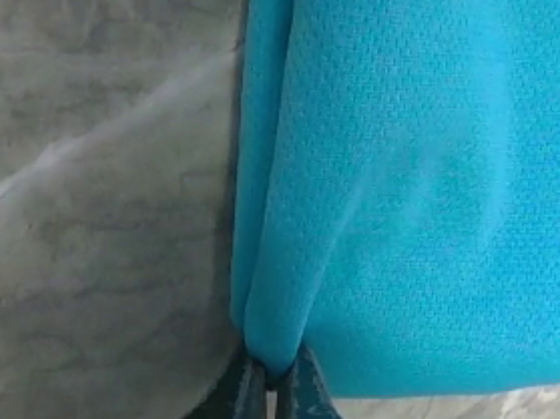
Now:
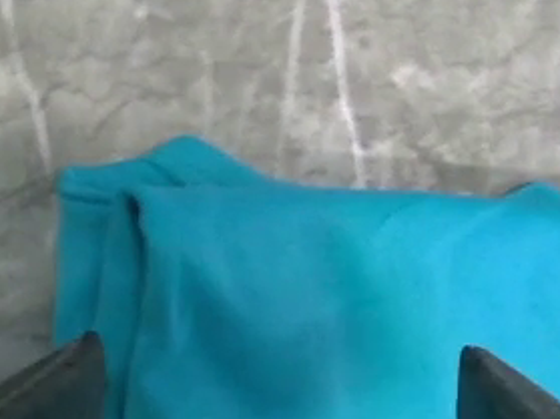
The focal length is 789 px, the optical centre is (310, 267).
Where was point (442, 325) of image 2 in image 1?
out of view
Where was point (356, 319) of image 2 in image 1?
out of view
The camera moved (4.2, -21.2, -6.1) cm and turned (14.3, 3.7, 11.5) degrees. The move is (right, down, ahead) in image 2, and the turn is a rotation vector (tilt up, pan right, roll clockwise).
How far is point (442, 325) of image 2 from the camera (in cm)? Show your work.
Same point in image 1: out of view, so can't triangulate
Estimated depth ~ 22.0 cm
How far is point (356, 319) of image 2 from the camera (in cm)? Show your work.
Same point in image 1: out of view, so can't triangulate
Estimated depth ~ 20.0 cm
